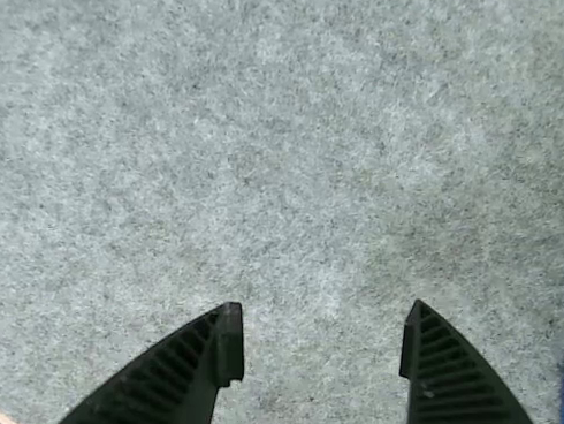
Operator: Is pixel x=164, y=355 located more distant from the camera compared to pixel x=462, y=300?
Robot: No.
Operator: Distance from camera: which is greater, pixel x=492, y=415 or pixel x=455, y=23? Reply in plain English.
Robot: The farther one is pixel x=455, y=23.
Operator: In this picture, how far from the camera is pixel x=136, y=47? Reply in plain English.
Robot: Depth: 7.1 inches.
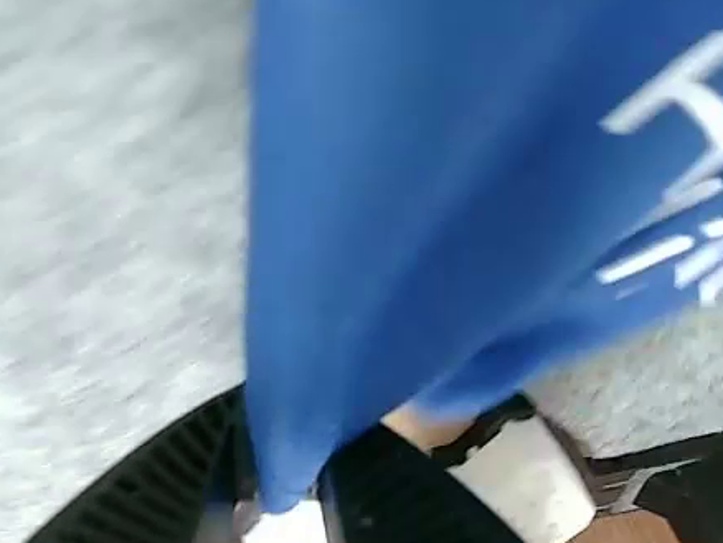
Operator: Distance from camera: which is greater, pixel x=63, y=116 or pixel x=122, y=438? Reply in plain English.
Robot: The farther one is pixel x=122, y=438.
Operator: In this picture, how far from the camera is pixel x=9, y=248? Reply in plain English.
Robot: Depth: 5.3 inches.
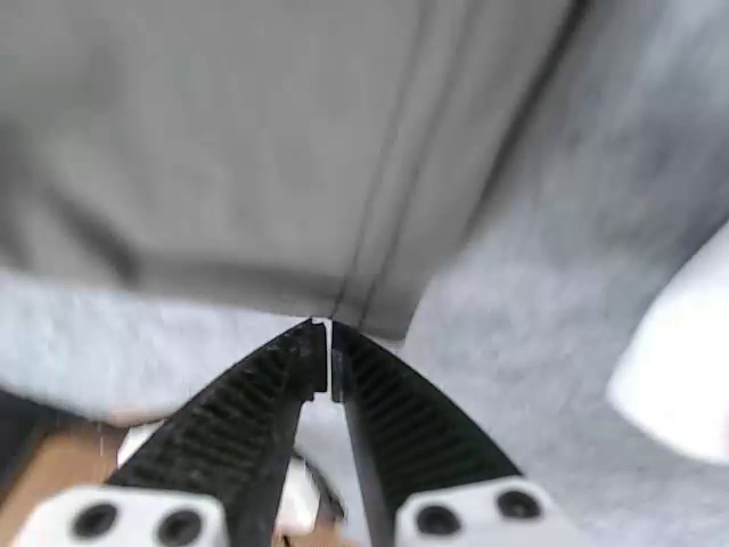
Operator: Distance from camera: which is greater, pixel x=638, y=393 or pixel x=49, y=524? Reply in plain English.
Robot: The farther one is pixel x=638, y=393.
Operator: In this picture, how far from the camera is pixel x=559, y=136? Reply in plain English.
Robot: Depth: 4.2 inches.
